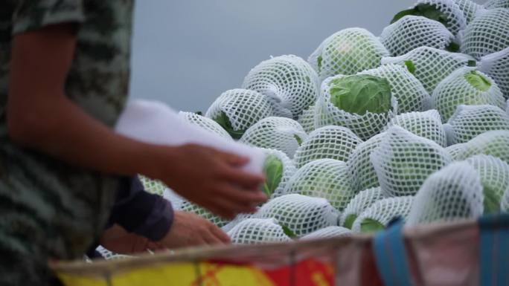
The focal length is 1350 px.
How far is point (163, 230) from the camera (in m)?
1.698
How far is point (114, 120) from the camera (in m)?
1.424
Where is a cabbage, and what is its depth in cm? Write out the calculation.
Pixel: (361, 94)
Edges: (330, 91), (390, 96)
Span in the image = √((390 − 330)² + (96 − 91)²) = 60 px
Actual span ≈ 14.0 cm
Depth = focal length × actual span ÷ span in the image = 1350 × 14.0 ÷ 60 = 315.0 cm
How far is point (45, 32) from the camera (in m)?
1.335
